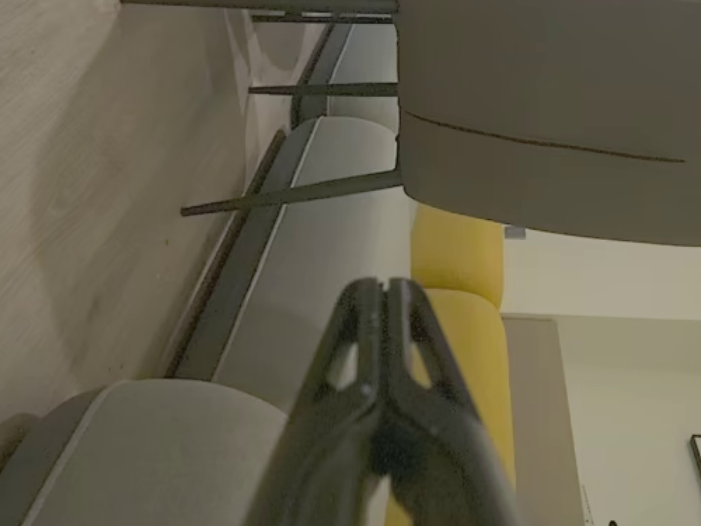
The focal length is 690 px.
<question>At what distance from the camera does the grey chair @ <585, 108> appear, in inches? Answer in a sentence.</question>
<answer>Measured from the camera, the grey chair @ <585, 108> is 37.0in away.</answer>
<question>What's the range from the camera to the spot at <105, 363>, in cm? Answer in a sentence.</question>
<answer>The camera sees the spot at <105, 363> at a depth of 101.9cm.</answer>
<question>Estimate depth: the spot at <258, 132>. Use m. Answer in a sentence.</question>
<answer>The camera sees the spot at <258, 132> at a depth of 1.674m.</answer>
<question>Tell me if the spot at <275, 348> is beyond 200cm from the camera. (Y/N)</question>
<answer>N</answer>
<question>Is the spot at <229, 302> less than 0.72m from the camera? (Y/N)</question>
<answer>N</answer>
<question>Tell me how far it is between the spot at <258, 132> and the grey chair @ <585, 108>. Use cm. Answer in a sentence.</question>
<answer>A string stretched from the spot at <258, 132> to the grey chair @ <585, 108> would measure 92.8cm.</answer>
